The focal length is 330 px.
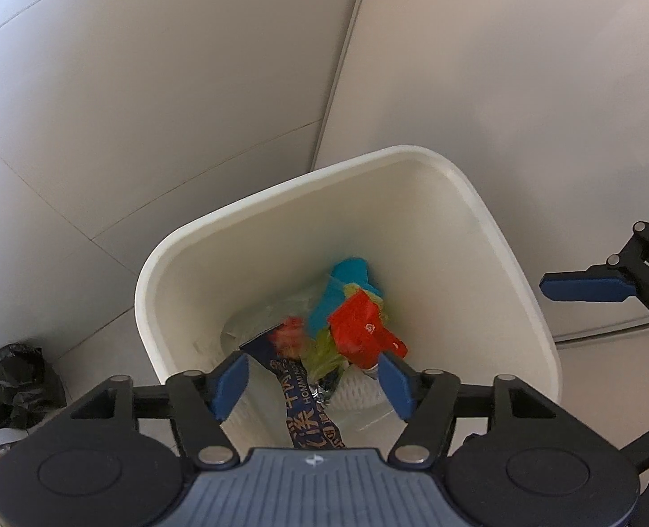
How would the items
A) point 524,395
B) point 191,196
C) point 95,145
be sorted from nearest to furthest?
point 524,395 → point 95,145 → point 191,196

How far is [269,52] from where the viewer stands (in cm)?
24.5

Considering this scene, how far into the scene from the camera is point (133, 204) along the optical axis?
30.3 centimetres

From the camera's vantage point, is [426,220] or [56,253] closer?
[426,220]

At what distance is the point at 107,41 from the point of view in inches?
5.52

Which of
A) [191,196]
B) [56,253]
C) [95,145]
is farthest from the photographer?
[191,196]

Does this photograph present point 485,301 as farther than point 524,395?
Yes

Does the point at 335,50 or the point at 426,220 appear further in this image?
the point at 335,50

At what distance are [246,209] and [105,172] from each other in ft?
0.591

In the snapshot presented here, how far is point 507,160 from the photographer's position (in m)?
0.222

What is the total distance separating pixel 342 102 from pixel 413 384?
343 mm

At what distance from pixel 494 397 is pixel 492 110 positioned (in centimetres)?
21.8

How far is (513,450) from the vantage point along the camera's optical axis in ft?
0.175

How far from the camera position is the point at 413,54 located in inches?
9.21

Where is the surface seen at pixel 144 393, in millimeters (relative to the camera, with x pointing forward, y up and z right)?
(76, -35, -50)

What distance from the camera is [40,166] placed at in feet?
0.581

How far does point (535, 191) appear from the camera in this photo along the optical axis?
21.4cm

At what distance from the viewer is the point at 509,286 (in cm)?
18.6

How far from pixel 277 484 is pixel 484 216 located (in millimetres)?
191

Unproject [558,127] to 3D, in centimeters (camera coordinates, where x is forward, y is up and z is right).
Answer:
(16.7, 9.3, 15.8)

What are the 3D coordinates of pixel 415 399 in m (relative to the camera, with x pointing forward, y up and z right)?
(0.084, -0.038, 0.026)

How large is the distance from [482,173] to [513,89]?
85mm

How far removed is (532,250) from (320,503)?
27.4 cm
